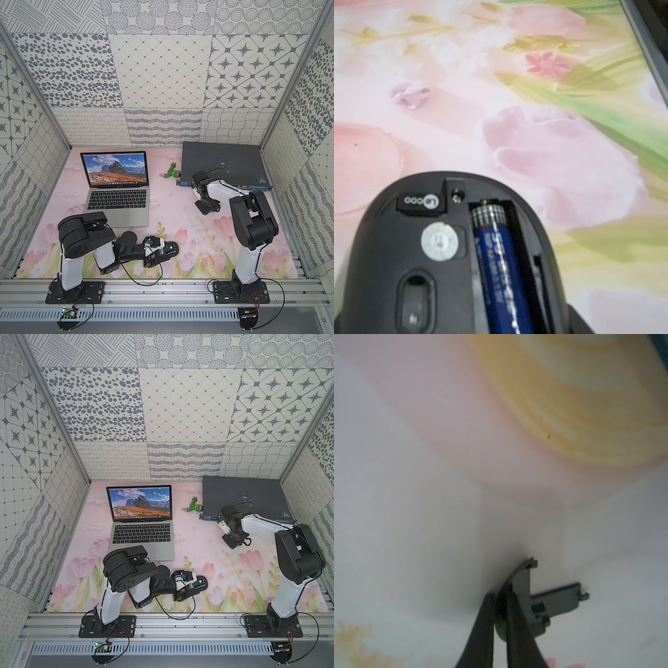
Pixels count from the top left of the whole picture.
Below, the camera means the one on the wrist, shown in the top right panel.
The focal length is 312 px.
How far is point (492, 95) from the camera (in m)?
0.18
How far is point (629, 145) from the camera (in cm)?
15.2
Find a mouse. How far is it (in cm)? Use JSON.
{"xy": [403, 261], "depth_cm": 7.5}
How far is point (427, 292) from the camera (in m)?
0.07
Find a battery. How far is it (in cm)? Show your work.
Pixel: (502, 284)
Endpoints: (480, 284), (520, 274)
Size in pixels = √((520 − 480)² + (284 − 274)²) = 41 px
Real size ≈ 1.0 cm
Depth = focal length × real size ÷ size in pixels = 312 × 1.0 ÷ 41 = 7.6 cm
